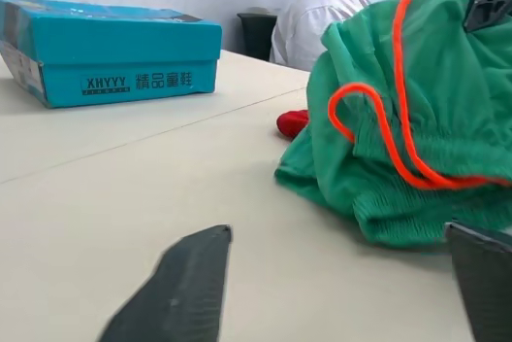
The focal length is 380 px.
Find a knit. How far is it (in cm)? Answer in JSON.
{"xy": [487, 89], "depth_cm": 25.0}
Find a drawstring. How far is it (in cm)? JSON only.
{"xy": [435, 181], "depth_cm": 24.6}
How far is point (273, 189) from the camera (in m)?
0.327
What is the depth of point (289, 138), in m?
0.454
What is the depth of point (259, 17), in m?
0.945
